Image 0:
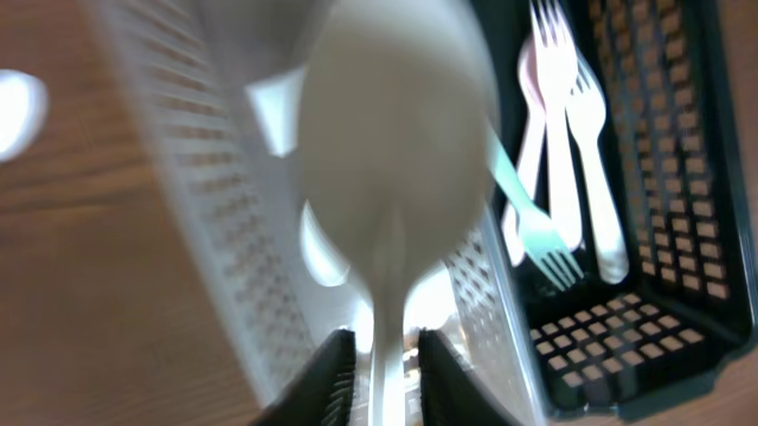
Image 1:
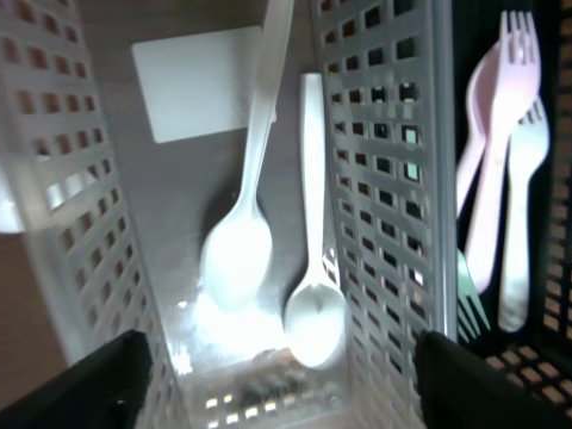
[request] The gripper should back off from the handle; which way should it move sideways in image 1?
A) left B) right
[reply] A)
